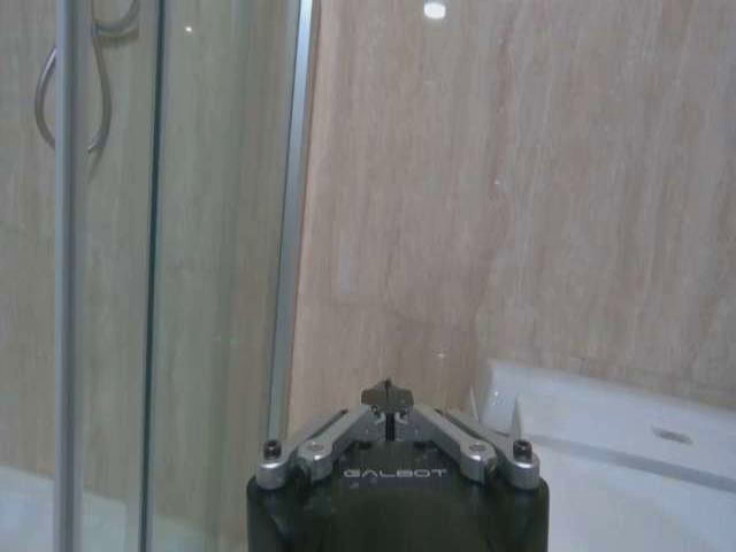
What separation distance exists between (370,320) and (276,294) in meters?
0.189

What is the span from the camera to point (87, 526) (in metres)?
0.386

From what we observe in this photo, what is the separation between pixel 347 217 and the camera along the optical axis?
73.4cm

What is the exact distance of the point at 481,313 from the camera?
72.0 centimetres

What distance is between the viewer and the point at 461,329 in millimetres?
728

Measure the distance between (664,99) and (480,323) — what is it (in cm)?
42.5

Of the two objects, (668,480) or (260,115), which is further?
(260,115)

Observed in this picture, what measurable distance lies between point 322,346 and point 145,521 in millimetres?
394

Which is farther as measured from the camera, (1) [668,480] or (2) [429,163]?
(2) [429,163]

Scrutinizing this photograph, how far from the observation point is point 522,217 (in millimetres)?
689

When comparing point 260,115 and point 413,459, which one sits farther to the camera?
point 260,115

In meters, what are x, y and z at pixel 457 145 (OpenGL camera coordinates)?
(0.157, 0.193, -0.689)

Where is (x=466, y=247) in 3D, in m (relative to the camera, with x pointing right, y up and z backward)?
(0.178, 0.052, -0.709)

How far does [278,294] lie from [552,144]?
54.9 centimetres

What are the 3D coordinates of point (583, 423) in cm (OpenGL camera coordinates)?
(26.8, -13.2, -47.1)

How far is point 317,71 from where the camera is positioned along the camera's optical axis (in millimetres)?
708

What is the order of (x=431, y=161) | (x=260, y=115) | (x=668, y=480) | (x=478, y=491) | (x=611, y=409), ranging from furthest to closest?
(x=431, y=161)
(x=260, y=115)
(x=611, y=409)
(x=668, y=480)
(x=478, y=491)

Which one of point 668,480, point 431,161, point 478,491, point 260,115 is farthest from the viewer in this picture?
point 431,161

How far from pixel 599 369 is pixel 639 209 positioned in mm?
229

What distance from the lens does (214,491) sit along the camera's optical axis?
637mm

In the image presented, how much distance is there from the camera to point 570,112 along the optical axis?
655mm

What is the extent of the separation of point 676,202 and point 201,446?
0.853 meters

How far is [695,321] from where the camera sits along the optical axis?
66.9cm
